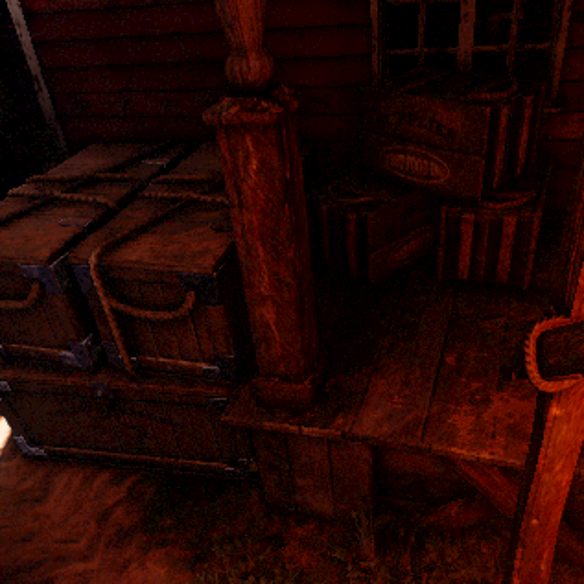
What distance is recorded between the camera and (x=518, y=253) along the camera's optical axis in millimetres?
4212

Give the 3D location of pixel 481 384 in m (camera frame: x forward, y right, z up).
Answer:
(3.47, 1.14, -0.57)

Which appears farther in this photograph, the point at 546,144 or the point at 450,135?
the point at 546,144

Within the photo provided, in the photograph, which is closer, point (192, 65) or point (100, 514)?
point (100, 514)

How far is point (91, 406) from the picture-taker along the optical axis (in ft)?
14.0

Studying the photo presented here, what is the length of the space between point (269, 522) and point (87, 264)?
2071mm

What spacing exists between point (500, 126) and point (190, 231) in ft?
6.72

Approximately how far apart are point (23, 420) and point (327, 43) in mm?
3850

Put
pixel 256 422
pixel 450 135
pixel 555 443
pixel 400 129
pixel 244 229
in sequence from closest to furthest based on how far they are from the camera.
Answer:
pixel 555 443 < pixel 244 229 < pixel 256 422 < pixel 450 135 < pixel 400 129

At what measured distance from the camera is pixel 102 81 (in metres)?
6.05

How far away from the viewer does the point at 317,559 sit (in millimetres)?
3602

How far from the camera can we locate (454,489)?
3.59 metres

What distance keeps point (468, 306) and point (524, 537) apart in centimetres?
217

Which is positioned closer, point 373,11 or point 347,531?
point 347,531

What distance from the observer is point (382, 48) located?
16.8 ft

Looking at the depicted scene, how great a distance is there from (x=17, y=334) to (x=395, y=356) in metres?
2.66

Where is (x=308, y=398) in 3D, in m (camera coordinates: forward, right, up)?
(3.40, 0.10, -0.64)

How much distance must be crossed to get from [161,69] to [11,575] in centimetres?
442

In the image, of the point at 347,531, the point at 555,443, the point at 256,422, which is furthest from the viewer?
the point at 347,531

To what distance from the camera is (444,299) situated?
4310mm

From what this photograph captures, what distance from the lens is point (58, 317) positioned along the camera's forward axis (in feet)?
13.2

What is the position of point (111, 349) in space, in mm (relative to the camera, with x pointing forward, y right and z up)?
(4027, -1223, -415)

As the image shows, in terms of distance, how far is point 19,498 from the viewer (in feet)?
14.4
